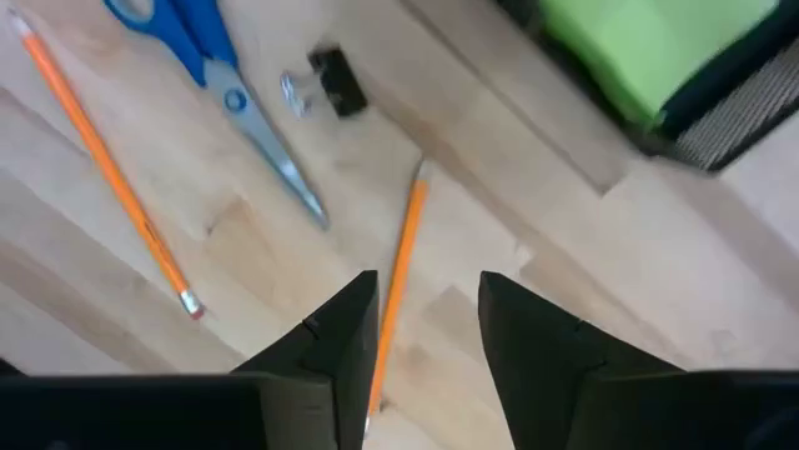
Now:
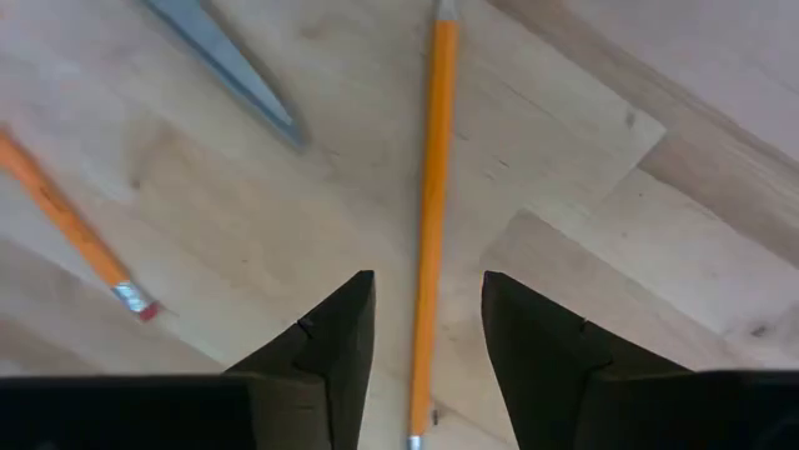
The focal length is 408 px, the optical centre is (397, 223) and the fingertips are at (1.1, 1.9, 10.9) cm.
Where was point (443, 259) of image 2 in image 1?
[401, 307]
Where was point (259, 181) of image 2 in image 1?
[293, 243]
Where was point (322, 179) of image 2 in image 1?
[334, 249]
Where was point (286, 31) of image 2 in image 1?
[327, 164]
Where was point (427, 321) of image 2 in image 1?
[385, 344]
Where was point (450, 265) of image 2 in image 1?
[404, 311]
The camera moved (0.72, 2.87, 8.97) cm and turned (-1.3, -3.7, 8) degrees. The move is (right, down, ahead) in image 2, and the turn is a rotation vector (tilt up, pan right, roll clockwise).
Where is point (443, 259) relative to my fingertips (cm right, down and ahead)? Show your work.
Same point in image 1: (401, 307)
Lens distortion: small
Corrected for the turn = (401, 307) rotated by (1.3, 3.7, -8) degrees = (438, 294)
Disparity in y = 294 - 259 = 35 px
Pixels from centre = 294 - 223 = 71 px
Depth = (focal length × move down - pixels from centre × move ahead) / disparity = (408 × 2.87 - 71 × 8.97) / 35 = (1170.96 - 636.87) / 35 = 534.09 / 35 = 15.3 cm
Right of the camera = (x - centre x) × depth / focal length = (443 - 397) × 15.3 / 408 = 1.7 cm
Down from the camera = (y - centre y) × depth / focal length = (259 - 223) × 15.3 / 408 = 1.4 cm
Offset = (right, down, depth) - fingertips = (1.7, 1.4, 15.3) - (1.1, 1.9, 10.9) = (0.6, -0.5, 4.4) cm
Between the fingers? no
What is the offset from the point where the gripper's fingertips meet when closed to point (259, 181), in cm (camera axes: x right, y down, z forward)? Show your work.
Same point in image 1: (293, 243)
Lens distortion: small
Corrected for the turn = (293, 243) rotated by (1.3, 3.7, -8) degrees = (324, 246)
Disparity in x = 324 - 259 = 65 px
Pixels from centre = 324 - 397 = -73 px
Depth = (focal length × move right - pixels from centre × move ahead) / disparity = (408 × 0.72 - (-73) × 8.97) / 65 = (293.76 - (-654.81)) / 65 = 948.57 / 65 = 14.6 cm
Right of the camera = (x - centre x) × depth / focal length = (259 - 397) × 14.6 / 408 = -4.9 cm
Down from the camera = (y - centre y) × depth / focal length = (181 - 223) × 14.6 / 408 = -1.5 cm
Offset = (right, down, depth) - fingertips = (-4.9, -1.5, 14.6) - (1.1, 1.9, 10.9) = (-6.0, -3.4, 3.7) cm
Between the fingers? no
